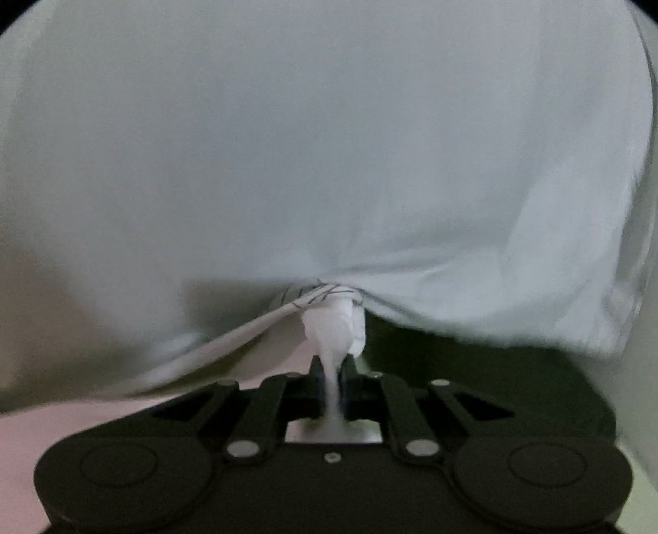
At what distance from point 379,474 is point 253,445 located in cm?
2.6

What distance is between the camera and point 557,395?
27.6 cm

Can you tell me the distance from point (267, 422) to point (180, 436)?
2.1 centimetres

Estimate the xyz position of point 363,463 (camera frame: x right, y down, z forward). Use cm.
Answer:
(0.5, 3.4, 5.2)

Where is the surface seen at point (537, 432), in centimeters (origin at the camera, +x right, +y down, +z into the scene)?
(4.6, 3.4, 5.3)

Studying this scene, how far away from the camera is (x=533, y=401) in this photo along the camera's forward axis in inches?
10.89

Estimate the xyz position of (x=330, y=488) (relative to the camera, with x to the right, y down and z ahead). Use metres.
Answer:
(-0.001, 0.036, 0.045)

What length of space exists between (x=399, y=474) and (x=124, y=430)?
61 millimetres

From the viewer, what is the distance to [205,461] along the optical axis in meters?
0.05

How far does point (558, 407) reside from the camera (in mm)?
263

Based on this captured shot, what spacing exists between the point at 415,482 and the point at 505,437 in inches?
0.95

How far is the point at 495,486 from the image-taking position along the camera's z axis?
4.0cm

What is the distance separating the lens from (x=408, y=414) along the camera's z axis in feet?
0.23

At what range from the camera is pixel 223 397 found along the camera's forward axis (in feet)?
0.26

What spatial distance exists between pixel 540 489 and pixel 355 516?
0.03 meters

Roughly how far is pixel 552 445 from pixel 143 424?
0.09m

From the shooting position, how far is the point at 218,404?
0.240ft

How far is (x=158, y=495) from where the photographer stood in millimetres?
37
